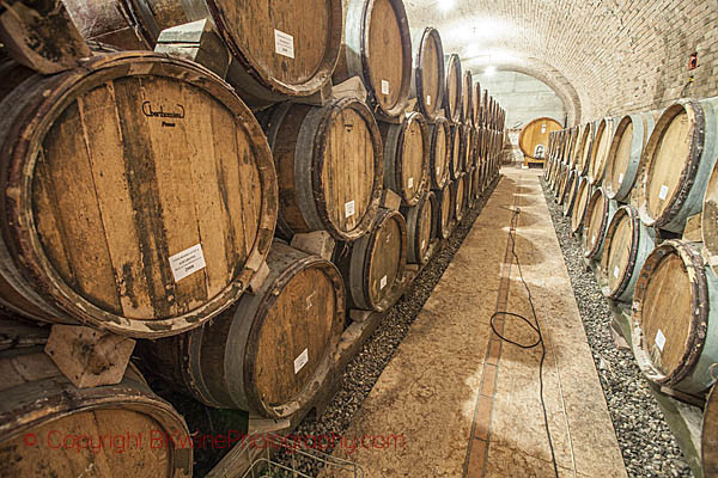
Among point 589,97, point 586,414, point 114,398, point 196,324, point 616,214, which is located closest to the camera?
point 114,398

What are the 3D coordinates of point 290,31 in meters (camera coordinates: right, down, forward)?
(-0.32, -0.98, 1.56)

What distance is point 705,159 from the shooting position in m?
2.10

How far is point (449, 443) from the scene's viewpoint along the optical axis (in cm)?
204

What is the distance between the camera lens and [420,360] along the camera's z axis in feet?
9.18

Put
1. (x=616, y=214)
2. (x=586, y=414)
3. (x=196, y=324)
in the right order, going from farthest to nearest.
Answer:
1. (x=616, y=214)
2. (x=586, y=414)
3. (x=196, y=324)

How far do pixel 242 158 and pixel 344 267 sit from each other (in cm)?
151

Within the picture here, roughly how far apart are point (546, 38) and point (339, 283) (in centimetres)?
1119

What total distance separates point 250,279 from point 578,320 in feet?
11.2

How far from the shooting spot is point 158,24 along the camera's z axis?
1141mm

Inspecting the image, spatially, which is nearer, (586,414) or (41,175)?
(41,175)

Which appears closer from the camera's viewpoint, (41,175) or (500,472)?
(41,175)

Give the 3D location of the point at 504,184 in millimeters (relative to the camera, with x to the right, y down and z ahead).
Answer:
(5409, -2026, 12289)

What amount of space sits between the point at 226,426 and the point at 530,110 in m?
20.5

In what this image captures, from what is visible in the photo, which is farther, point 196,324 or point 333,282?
point 333,282

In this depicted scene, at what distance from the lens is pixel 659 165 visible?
273 centimetres

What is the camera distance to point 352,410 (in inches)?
89.9

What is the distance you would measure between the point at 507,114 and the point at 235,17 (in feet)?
66.5

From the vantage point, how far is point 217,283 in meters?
1.31

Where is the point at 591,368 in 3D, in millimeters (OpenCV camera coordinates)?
(1910, 1066, 2711)

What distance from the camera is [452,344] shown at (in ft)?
9.86

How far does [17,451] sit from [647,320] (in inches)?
134

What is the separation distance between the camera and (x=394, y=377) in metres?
2.60
